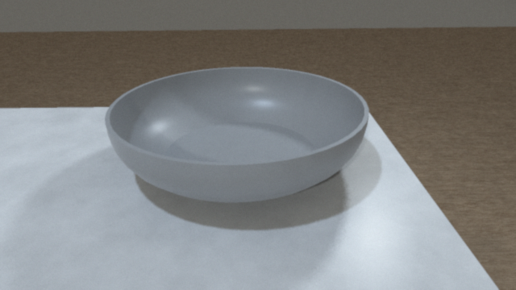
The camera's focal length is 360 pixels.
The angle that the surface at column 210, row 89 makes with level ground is 68°.
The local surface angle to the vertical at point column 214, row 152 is 90°.
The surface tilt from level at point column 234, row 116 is 30°.
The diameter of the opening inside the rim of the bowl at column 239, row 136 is 24.1 cm.
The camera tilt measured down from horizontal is 28°.
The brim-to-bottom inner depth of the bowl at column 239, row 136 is 5.8 cm.
